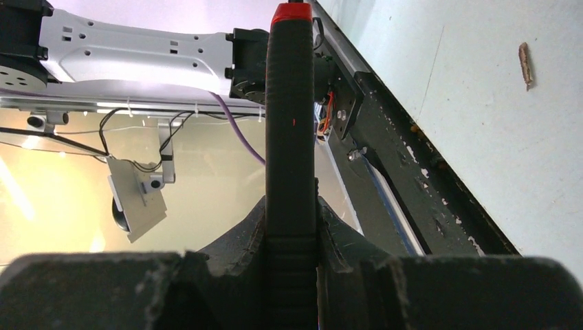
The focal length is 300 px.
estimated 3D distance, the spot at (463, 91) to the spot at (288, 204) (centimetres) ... 17.4
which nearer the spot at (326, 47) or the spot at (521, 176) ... spot at (521, 176)
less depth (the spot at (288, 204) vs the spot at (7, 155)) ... spot at (288, 204)
